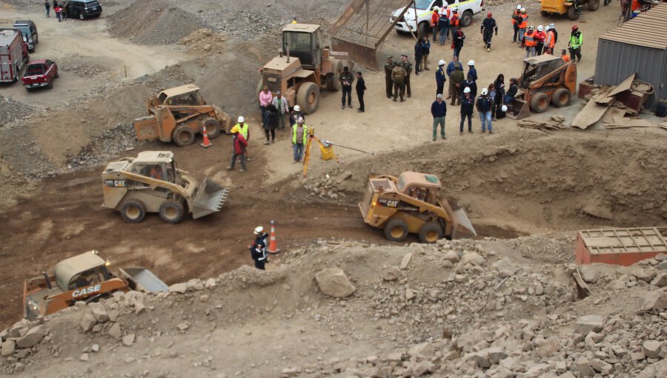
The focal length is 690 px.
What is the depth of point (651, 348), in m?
9.047
